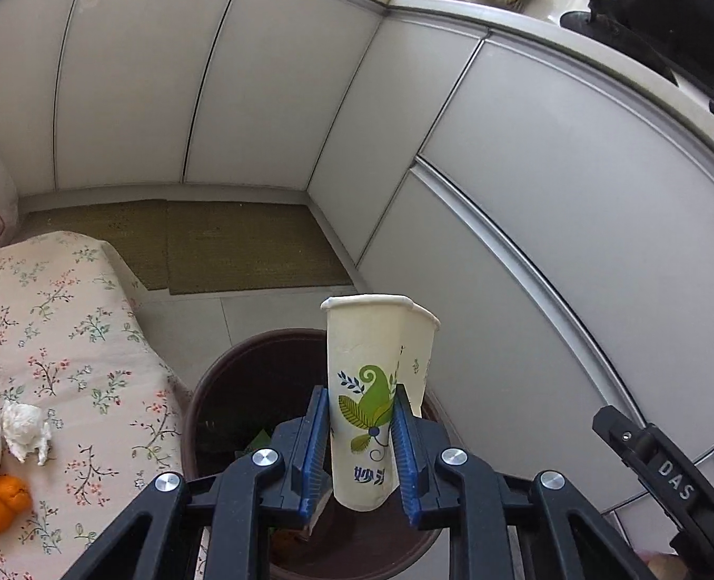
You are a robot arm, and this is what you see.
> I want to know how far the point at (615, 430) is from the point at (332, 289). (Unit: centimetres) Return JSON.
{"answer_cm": 78.7}
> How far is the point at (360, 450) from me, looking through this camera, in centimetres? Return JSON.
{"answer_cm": 10.3}
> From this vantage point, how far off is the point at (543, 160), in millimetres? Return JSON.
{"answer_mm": 414}
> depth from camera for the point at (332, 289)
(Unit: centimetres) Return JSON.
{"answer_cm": 87.7}
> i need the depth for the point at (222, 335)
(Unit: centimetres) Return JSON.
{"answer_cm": 63.6}
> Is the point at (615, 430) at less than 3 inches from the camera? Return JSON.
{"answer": false}
